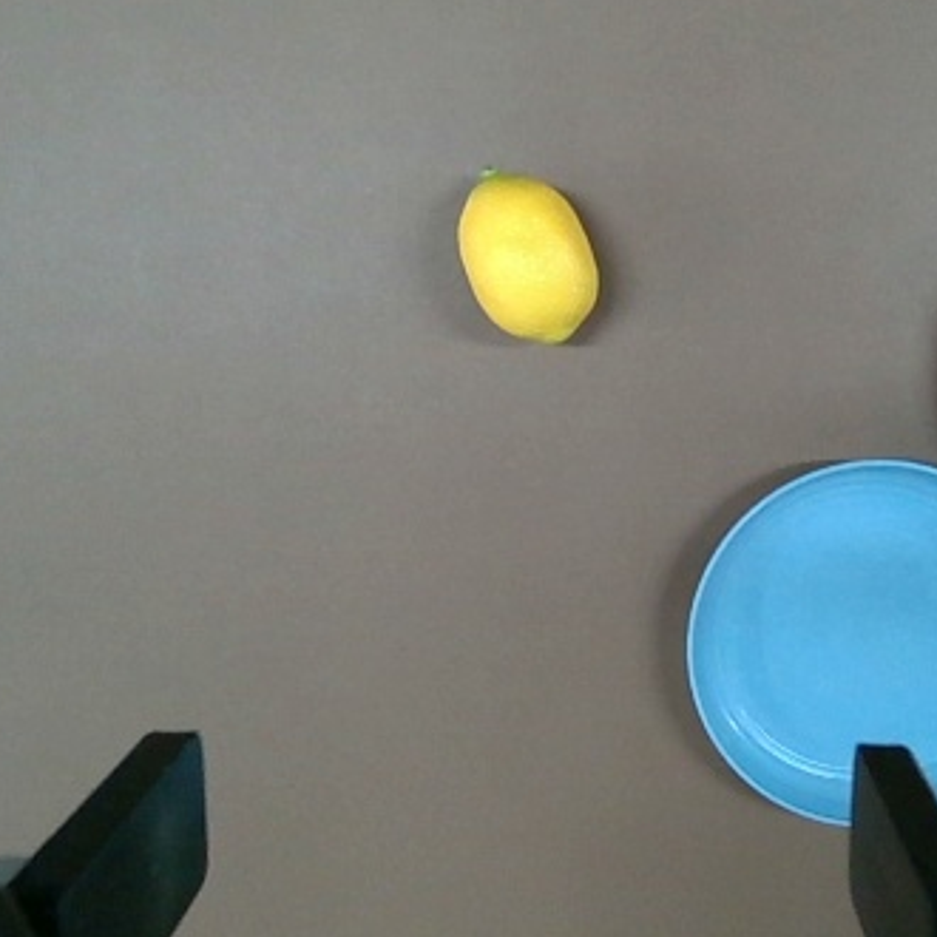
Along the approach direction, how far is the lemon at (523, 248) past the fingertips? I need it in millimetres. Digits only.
369
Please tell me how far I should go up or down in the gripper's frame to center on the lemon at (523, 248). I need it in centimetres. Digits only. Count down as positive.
-9.3
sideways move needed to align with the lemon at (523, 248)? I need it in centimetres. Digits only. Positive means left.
2.6
